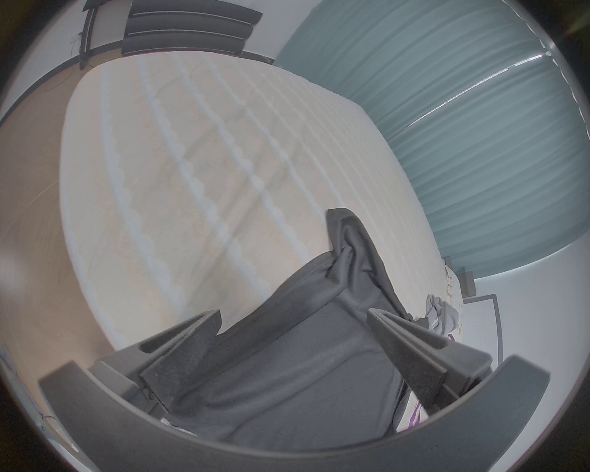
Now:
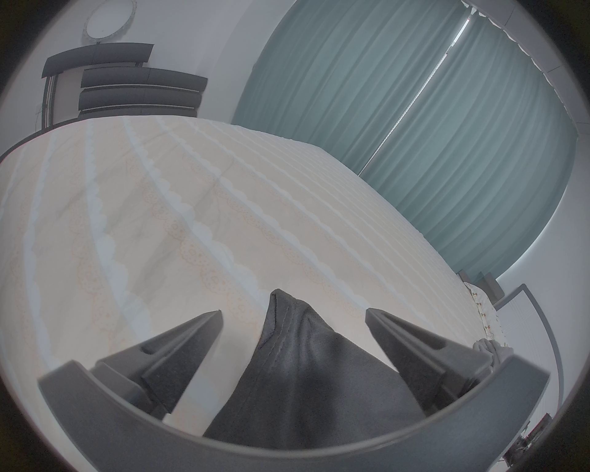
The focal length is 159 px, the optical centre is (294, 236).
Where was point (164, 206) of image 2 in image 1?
[289, 132]
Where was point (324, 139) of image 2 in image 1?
[366, 99]
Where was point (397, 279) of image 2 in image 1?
[384, 210]
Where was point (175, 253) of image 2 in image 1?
[299, 153]
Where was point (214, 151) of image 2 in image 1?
[298, 103]
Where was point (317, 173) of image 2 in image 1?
[354, 132]
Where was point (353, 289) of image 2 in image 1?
[359, 197]
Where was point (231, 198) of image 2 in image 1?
[313, 137]
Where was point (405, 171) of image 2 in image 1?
[430, 152]
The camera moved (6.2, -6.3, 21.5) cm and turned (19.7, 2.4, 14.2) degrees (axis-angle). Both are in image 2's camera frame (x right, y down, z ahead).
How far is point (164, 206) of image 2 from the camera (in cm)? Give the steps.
Same point in image 1: (289, 132)
Lens distortion: too large to triangulate
Depth ≈ 12.3 cm
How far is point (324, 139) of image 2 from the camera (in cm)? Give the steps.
Same point in image 1: (366, 99)
Lens distortion: too large to triangulate
Depth ≈ 127.3 cm
